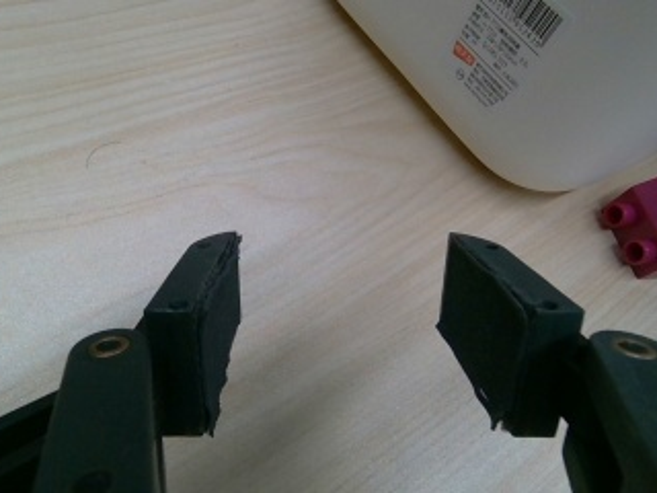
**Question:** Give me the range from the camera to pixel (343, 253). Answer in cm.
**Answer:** 14.6 cm

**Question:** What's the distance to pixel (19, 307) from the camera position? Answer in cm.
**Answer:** 11.5 cm

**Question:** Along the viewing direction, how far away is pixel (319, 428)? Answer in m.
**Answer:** 0.117 m

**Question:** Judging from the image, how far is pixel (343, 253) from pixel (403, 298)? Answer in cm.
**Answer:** 2.4 cm

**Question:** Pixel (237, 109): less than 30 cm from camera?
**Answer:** yes

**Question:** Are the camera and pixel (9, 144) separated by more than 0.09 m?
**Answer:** yes

